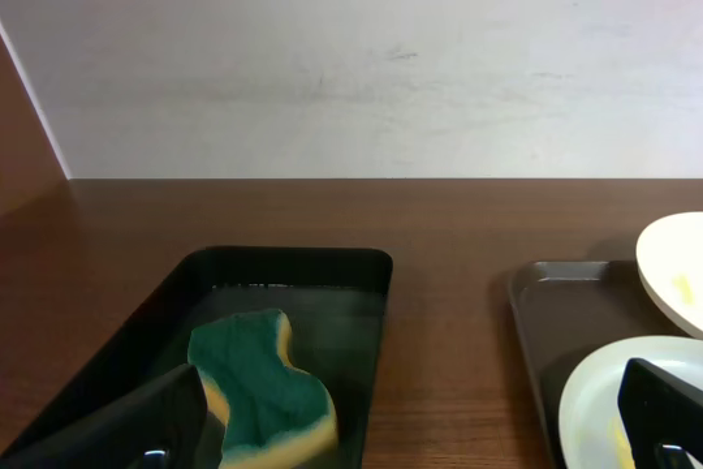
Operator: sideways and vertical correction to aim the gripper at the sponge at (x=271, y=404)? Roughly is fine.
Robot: Left by 9cm; down by 13cm.
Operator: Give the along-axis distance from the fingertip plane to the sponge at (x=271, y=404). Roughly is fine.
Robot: Approximately 11cm.
